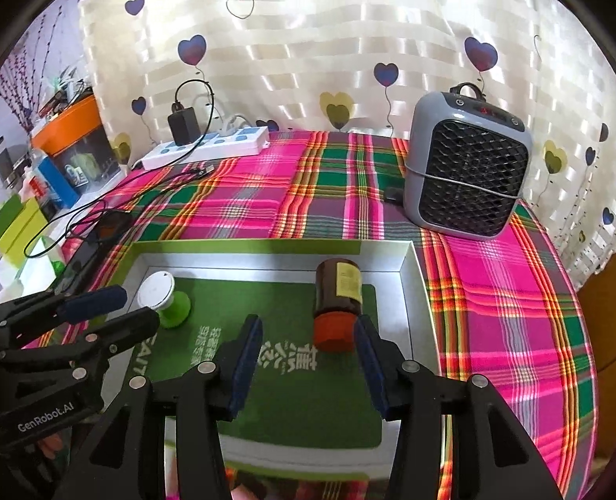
Operator: Checking: how far is the worktop @ (484, 279) from my camera right now?
Robot: About 17.4 centimetres.
Operator: With pixel (294, 426) as zero, what's the depth of pixel (193, 266)?
Robot: About 8.4 centimetres.
Operator: Distance of the brown bottle @ (338, 301) from the lens?
Robot: About 13.5 centimetres.
Operator: So how far away from us is the green-rimmed box @ (415, 279) in this picture?
Robot: About 14.8 centimetres.
